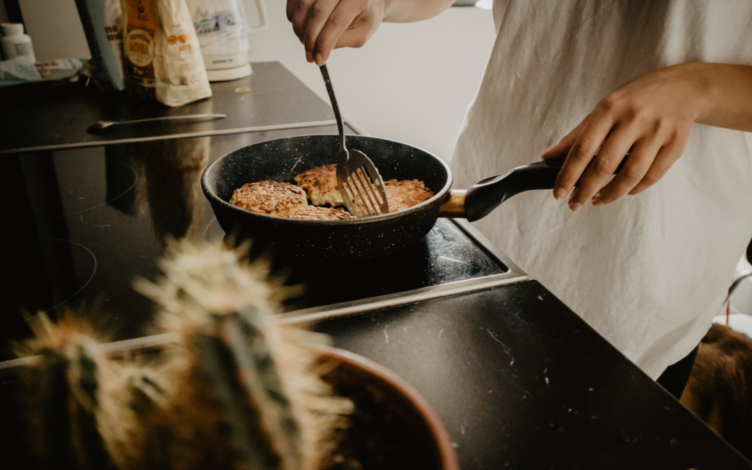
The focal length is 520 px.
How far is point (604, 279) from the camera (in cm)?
68.5
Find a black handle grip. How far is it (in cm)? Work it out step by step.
Pixel: (513, 185)
Edge pixels: (464, 205), (627, 153)
Size in pixels = √((627 − 464)² + (205 − 153)²) = 171 px
Actual size ≈ 15.4 cm
Distance from the camera = focal length × actual size / size in pixels = 520 × 15.4 / 171 = 46.8 cm
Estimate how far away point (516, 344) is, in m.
0.40
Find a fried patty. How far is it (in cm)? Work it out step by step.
Pixel: (404, 194)
Edge pixels: (358, 198), (432, 191)
Size in pixels = √((432 − 358)² + (198 − 191)²) = 74 px
Actual size ≈ 8.4 cm
Distance from the camera = focal length × actual size / size in pixels = 520 × 8.4 / 74 = 59.0 cm
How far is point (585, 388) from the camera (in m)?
0.36
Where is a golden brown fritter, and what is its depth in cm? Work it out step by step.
Pixel: (270, 198)
Edge pixels: (232, 196), (308, 201)
Size in pixels = √((308 − 232)² + (201 − 196)²) = 76 px
Actual size ≈ 8.3 cm
Distance from the camera = focal length × actual size / size in pixels = 520 × 8.3 / 76 = 56.8 cm
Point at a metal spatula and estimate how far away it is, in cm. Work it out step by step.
Pixel: (356, 172)
Edge pixels: (320, 67), (372, 214)
Size in pixels = √((372 − 320)² + (214 − 67)²) = 156 px
Actual size ≈ 17.7 cm
Distance from the camera = focal length × actual size / size in pixels = 520 × 17.7 / 156 = 59.0 cm
